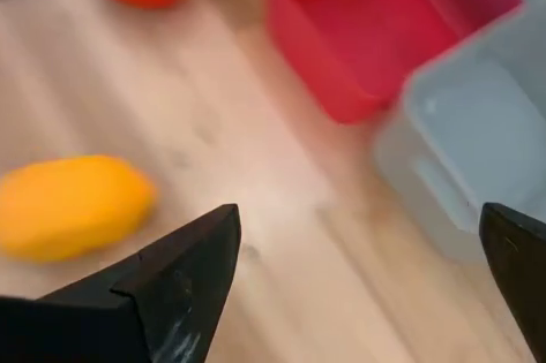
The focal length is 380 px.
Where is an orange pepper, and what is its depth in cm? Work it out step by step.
Location: (67, 208)
Endpoints: (63, 158), (77, 256)
Size in pixels = √((77 - 63)² + (256 - 158)²) = 99 px
Actual size ≈ 5.1 cm
Distance from the camera = focal length × actual size / size in pixels = 380 × 5.1 / 99 = 19.6 cm
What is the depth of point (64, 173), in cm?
18.8
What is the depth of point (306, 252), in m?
0.256
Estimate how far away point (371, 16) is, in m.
0.337
